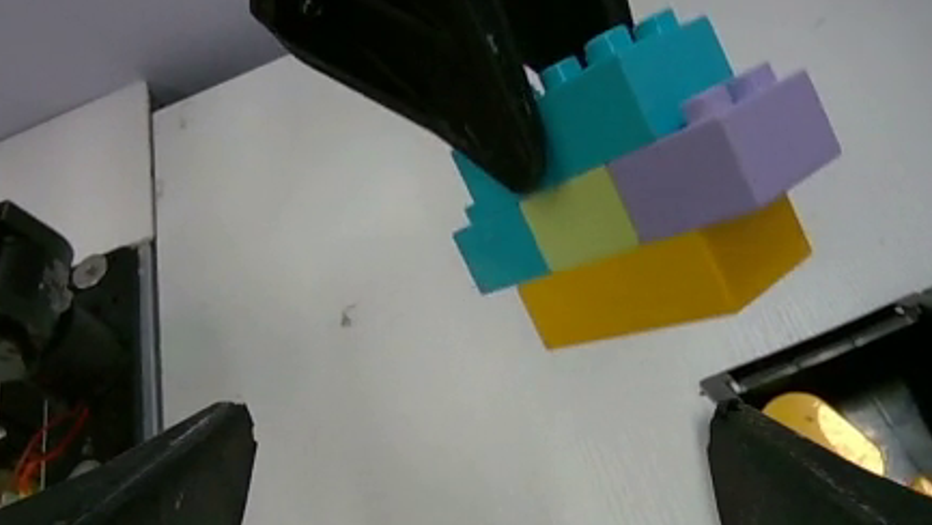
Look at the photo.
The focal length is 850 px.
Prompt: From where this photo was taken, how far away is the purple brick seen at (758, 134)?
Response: 15.8cm

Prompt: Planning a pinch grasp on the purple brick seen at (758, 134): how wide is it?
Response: 2.4cm

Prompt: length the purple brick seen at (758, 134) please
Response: 4.3cm

